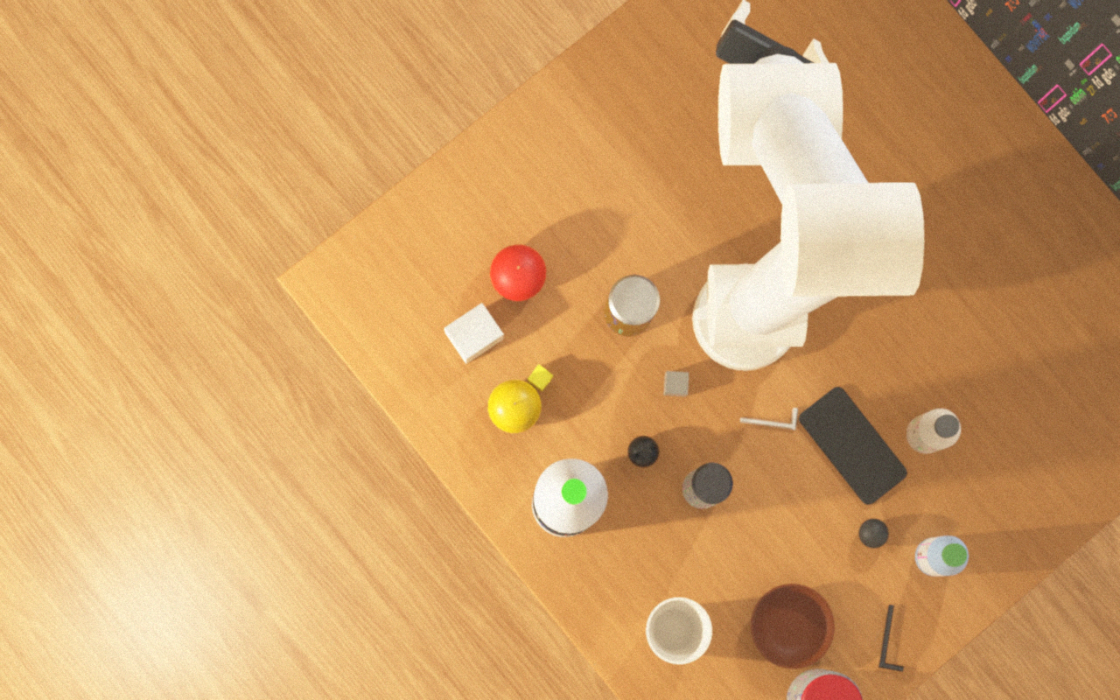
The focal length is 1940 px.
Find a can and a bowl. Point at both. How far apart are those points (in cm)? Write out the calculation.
Can: at (631, 305), depth ≈ 249.8 cm
Bowl: at (792, 626), depth ≈ 257.0 cm
Difference across the image ≈ 47.5 cm
Depth difference = 257.0 − 249.8 = 7.2 cm
Distance = √(difference across the image² + depth difference²) = √(47.5² + 7.2²) = 48.0 cm
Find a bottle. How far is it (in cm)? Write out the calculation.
Pixel: (569, 497)
Edges: (543, 472), (594, 523)
Span in the image = √((594 − 543)² + (523 − 472)²) = 72 px
Real span ≈ 8.6 cm
Depth = focal length × real span / span in the image = 1940 × 8.6 / 72 = 231.7 cm
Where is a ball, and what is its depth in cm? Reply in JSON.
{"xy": [873, 533], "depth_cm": 255.3}
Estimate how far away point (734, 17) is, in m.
2.196
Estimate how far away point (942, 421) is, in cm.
248.2
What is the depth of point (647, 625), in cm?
248.7
